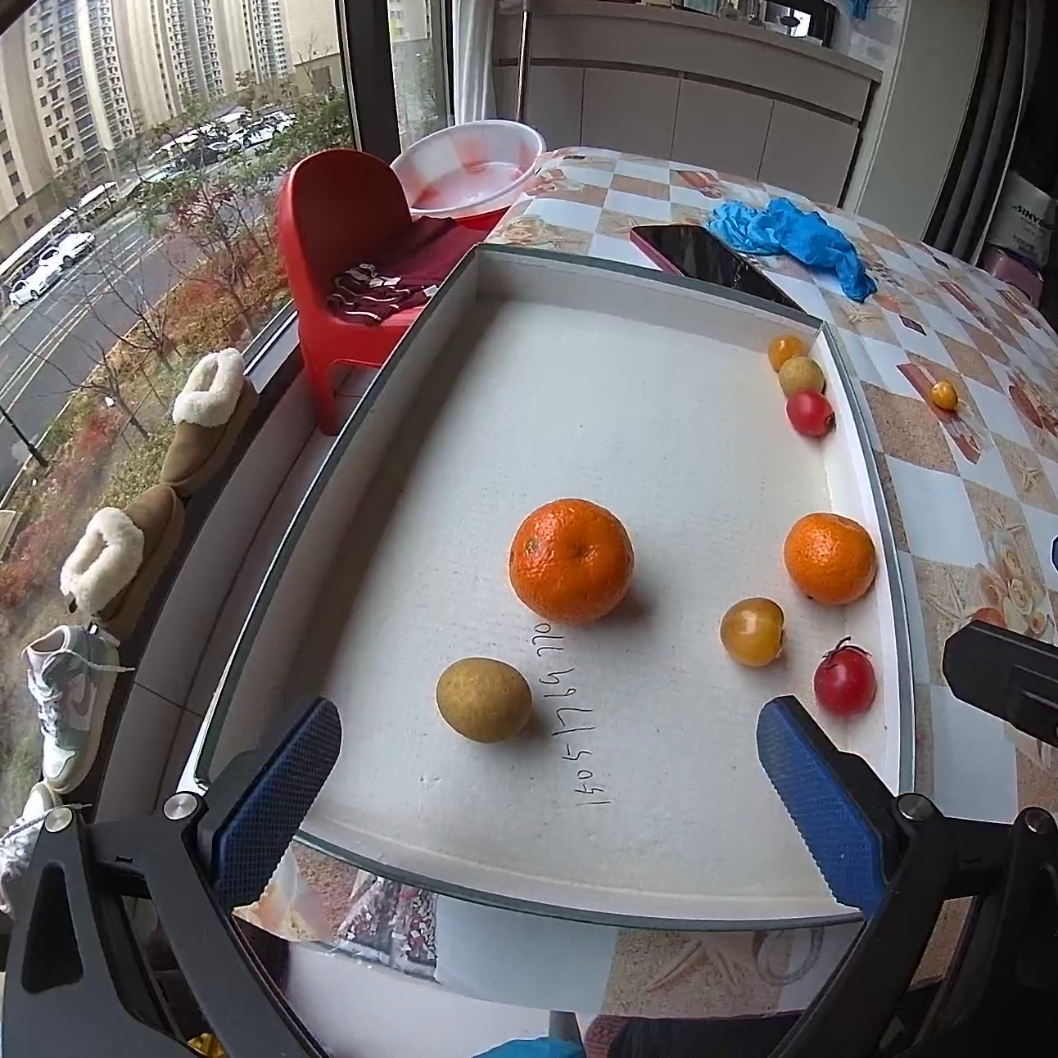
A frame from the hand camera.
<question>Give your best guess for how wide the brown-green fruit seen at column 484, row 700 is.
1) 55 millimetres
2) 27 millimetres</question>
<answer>2)</answer>
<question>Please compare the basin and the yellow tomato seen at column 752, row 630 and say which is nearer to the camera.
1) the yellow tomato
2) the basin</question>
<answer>1)</answer>
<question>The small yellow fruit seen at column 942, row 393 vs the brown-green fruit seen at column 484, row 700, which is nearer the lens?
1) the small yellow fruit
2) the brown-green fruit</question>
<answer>2)</answer>
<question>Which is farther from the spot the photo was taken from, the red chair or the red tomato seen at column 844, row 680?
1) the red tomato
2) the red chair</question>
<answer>2)</answer>
